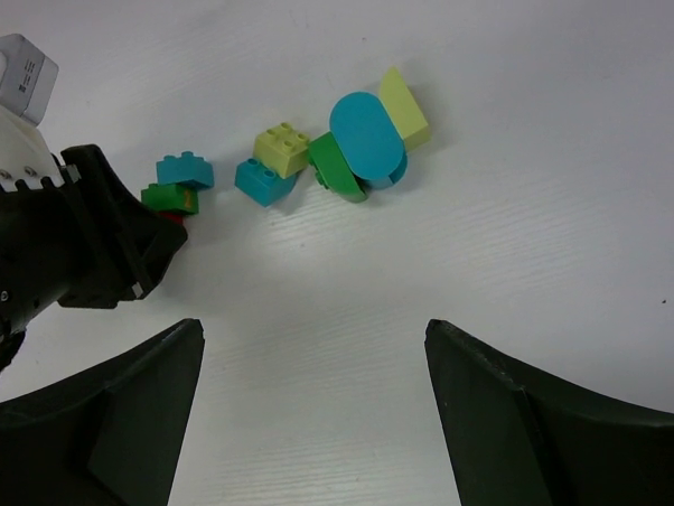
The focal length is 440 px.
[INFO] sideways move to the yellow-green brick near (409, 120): Right by 6 centimeters.
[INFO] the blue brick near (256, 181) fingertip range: 19 centimeters.
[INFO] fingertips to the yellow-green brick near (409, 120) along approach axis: 18 centimeters.
